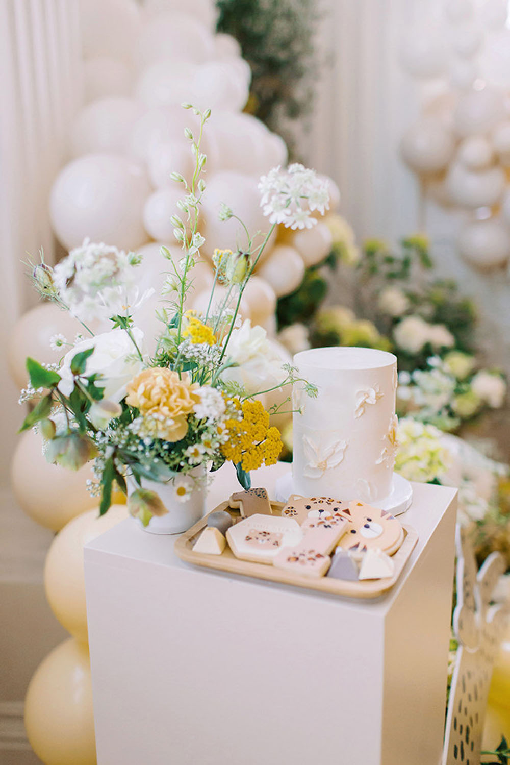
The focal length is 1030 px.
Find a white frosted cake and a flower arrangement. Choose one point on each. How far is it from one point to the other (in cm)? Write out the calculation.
White frosted cake: at (346, 424), depth ≈ 139.7 cm
Flower arrangement: at (182, 367), depth ≈ 133.7 cm
Difference across the image ≈ 23.0 cm
Depth difference = 139.7 - 133.7 = 6.0 cm
Total distance = √(difference across the image² + depth difference²) = √(23.0² + 6.0²) = 23.8 cm
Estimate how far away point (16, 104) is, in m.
2.075
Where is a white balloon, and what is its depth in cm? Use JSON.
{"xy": [99, 201], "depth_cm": 194.5}
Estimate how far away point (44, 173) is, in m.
2.164
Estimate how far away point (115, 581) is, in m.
1.363
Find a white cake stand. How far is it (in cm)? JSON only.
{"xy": [387, 503], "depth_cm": 145.4}
